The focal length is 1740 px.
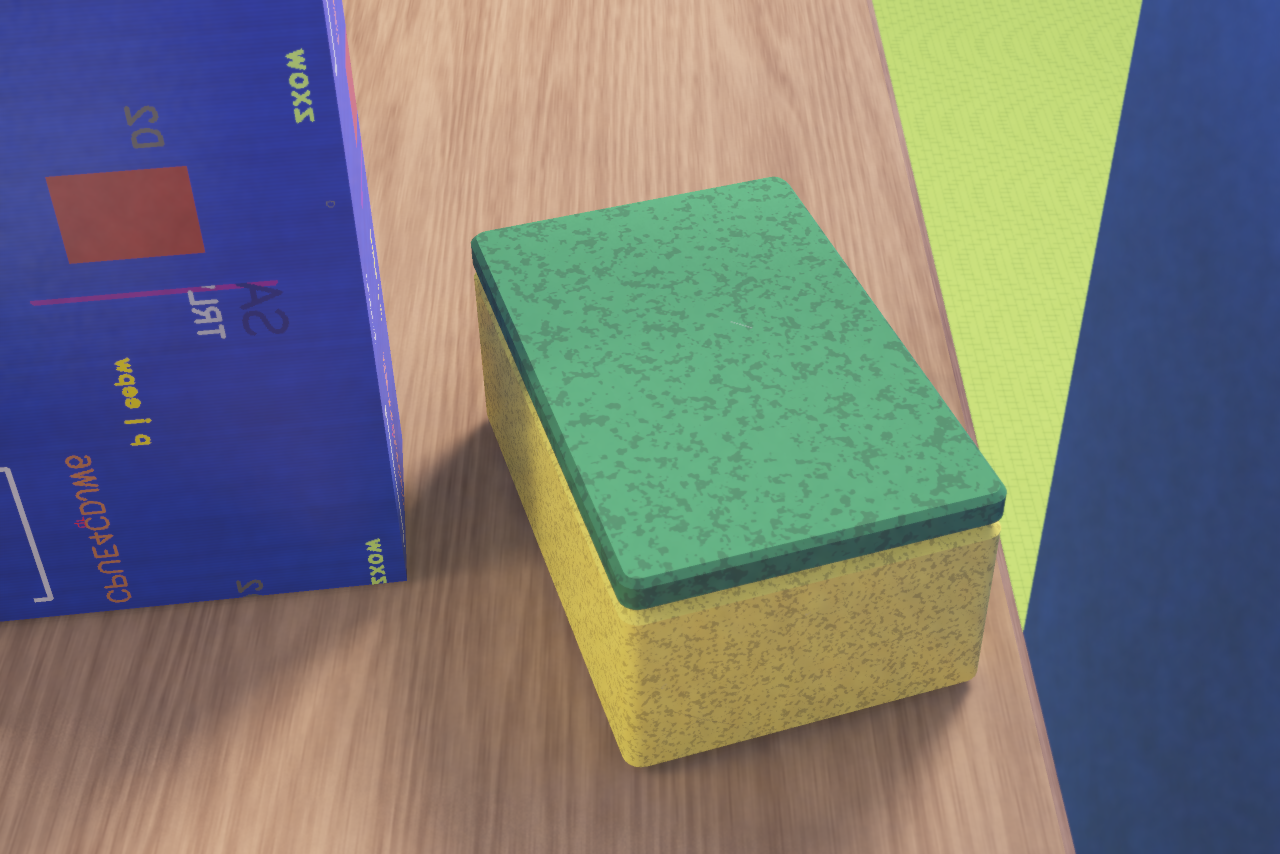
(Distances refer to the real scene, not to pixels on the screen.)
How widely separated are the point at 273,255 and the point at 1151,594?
688 mm

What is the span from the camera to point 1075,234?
78.88 inches

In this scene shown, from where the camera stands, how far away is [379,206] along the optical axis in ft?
1.223

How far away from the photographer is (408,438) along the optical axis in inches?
12.40

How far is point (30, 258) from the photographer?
23.8 centimetres

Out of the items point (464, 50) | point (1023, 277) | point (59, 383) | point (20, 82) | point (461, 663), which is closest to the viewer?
point (20, 82)

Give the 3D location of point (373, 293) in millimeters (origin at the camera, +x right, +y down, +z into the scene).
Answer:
(-41, -21, 268)

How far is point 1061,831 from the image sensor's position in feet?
0.814

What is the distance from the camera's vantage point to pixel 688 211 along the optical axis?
11.69 inches

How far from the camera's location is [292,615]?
28.2 cm

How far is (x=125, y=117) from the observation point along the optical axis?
0.226 metres

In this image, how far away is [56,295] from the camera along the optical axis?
24.2cm

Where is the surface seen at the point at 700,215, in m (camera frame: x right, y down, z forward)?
(0.010, -0.036, 0.296)

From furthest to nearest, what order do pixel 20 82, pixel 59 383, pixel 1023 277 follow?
1. pixel 1023 277
2. pixel 59 383
3. pixel 20 82

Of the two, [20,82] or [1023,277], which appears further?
[1023,277]

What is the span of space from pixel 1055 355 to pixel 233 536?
1.641m

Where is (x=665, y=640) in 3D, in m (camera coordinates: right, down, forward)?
(0.004, 0.029, 0.239)

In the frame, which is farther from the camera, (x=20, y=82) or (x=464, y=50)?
(x=464, y=50)

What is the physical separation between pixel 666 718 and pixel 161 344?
9.0 cm

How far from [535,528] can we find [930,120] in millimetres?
1990

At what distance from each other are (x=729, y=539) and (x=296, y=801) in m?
0.076

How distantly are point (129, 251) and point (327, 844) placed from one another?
88mm

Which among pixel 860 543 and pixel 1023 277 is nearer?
pixel 860 543
